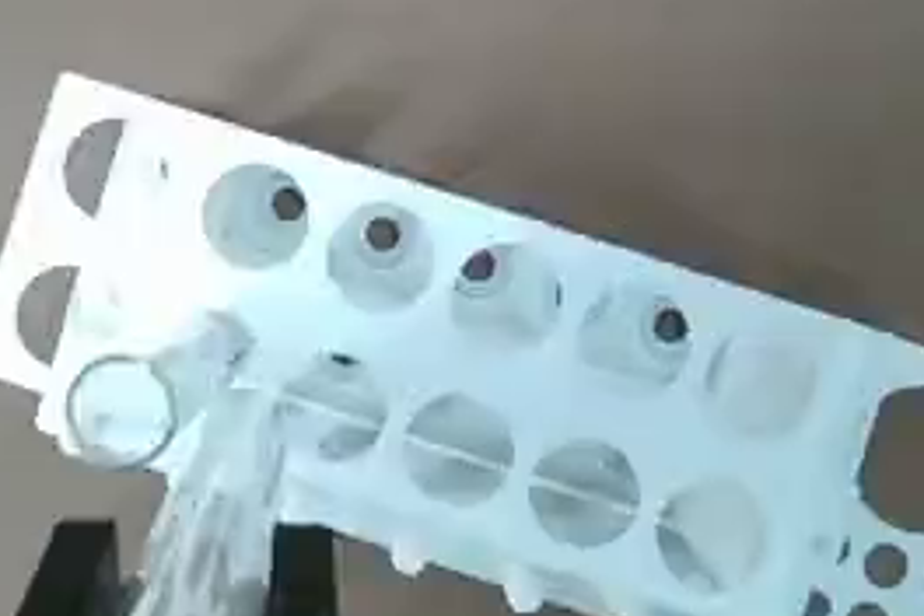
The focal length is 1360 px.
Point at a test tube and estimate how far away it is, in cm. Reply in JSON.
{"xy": [166, 614], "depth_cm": 13.3}
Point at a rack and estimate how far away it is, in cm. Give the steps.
Position in the image: (512, 400)
Edges: (452, 573), (562, 229)
Size in the image = √((562 − 452)² + (573 − 229)²) = 361 px
Actual size ≈ 7.8 cm
Distance from the camera = focal length × actual size / size in the image = 1360 × 7.8 / 361 = 29.4 cm
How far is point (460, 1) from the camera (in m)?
0.39
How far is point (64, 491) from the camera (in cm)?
39.3
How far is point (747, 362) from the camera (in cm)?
28.9
